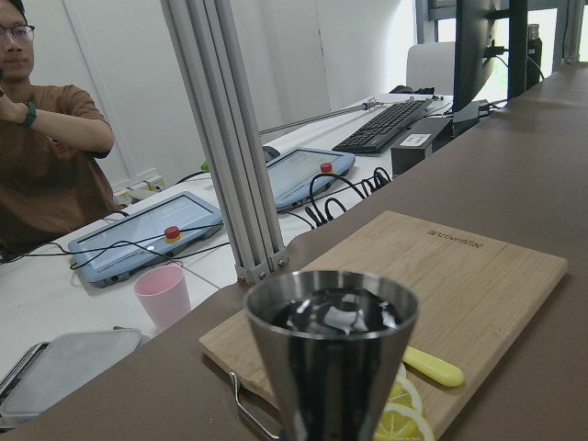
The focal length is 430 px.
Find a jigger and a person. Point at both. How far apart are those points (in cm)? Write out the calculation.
Jigger: pixel (331, 353), depth ~ 9.8 cm
Person: pixel (46, 156), depth ~ 124.2 cm
Difference across the image ~ 76.4 cm
Depth difference = 124.2 - 9.8 = 114.4 cm
Total distance = sqrt(difference across the image**2 + depth difference**2) = sqrt(76.4**2 + 114.4**2) = 137.6 cm
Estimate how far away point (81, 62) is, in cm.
208.7
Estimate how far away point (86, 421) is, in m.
0.397
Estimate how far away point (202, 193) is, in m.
1.110
